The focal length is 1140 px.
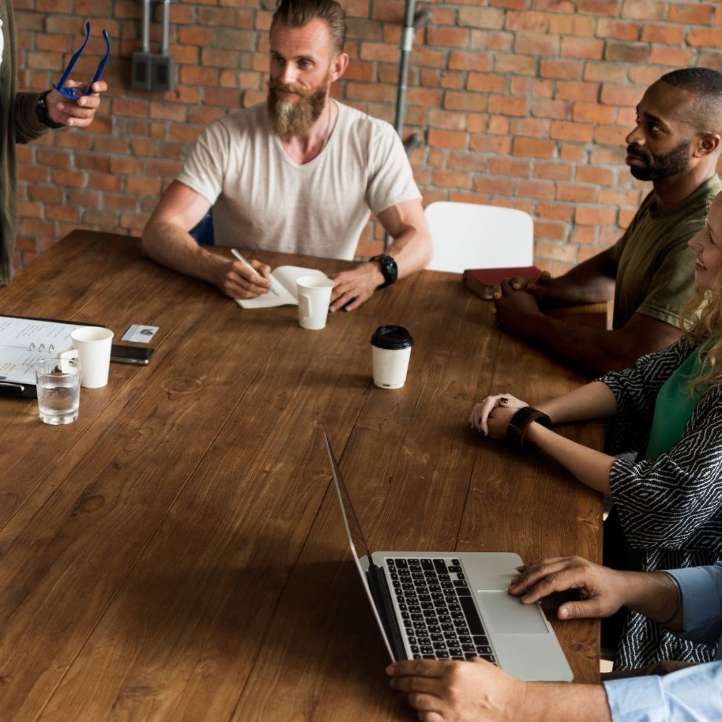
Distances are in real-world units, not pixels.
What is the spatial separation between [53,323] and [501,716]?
1.45m

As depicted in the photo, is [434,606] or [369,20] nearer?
[434,606]

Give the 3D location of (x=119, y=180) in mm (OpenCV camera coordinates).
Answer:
(-1029, -771, 4819)

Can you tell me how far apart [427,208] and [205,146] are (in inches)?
30.2

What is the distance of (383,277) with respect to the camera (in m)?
2.87

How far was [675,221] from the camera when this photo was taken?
8.95 feet

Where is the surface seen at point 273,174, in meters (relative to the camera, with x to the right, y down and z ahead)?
(-0.24, -0.51, 3.14)

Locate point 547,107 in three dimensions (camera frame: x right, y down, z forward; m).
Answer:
(0.72, -0.98, 4.50)

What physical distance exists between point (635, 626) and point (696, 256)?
87 centimetres

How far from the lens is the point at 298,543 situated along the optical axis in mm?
1709

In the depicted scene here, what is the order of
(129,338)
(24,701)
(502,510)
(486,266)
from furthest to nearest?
(486,266), (129,338), (502,510), (24,701)

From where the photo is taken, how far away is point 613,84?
4.43 metres

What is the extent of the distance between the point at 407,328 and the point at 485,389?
14.3 inches

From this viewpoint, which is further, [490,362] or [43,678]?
[490,362]

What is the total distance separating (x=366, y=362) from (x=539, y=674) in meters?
1.06

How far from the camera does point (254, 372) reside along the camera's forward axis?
2322 mm

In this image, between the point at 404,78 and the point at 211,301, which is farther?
the point at 404,78

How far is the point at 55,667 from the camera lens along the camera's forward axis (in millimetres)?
1376

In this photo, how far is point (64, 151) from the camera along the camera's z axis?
481cm

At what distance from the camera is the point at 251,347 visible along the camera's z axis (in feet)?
8.04

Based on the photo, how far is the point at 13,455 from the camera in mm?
1879

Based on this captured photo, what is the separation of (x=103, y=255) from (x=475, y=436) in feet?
4.19

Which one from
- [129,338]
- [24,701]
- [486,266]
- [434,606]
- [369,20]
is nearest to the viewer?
[24,701]
